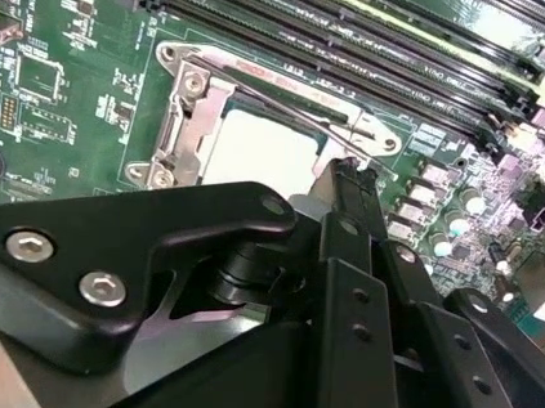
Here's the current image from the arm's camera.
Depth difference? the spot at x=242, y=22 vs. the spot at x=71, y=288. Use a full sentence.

Measured from the camera, the spot at x=242, y=22 sits behind the spot at x=71, y=288 by 11.6 centimeters.

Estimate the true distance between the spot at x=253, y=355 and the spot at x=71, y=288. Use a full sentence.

In the real scene, the spot at x=253, y=355 and the spot at x=71, y=288 are separated by 2.8 centimeters, point to point.

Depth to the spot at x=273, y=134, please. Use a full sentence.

The spot at x=273, y=134 has a depth from the camera of 20.3 centimeters.

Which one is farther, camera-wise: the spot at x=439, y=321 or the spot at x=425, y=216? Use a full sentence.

Between the spot at x=439, y=321 and the spot at x=425, y=216, the object deeper in the scene is the spot at x=425, y=216.

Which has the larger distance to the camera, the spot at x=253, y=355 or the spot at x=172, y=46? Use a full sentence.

When the spot at x=253, y=355 and the spot at x=172, y=46 are compared by camera distance, the farther is the spot at x=172, y=46.

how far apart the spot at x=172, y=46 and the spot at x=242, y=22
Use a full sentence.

The real-world distance between the spot at x=172, y=46 and the spot at x=242, y=22 is approximately 2.8 centimeters.

